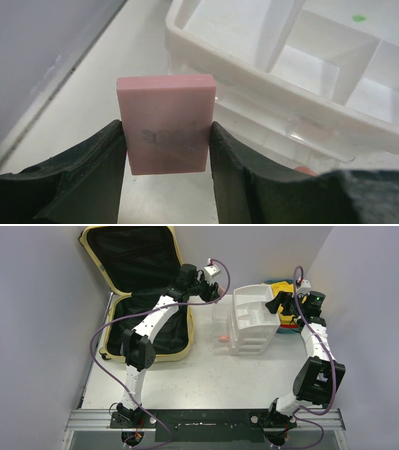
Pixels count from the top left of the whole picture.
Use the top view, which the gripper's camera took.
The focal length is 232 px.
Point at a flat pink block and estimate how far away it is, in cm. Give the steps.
Pixel: (165, 95)
Edge pixels: (122, 126), (211, 122)
Size in the image = √((211 - 122)² + (126 - 122)²) = 89 px
Actual size ≈ 4.9 cm
Depth = focal length × actual size / size in the image = 232 × 4.9 / 89 = 12.8 cm
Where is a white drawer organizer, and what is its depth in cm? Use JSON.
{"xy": [280, 48], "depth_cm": 20.9}
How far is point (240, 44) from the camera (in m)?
0.222
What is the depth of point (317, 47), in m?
0.216
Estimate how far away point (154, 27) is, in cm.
48.0
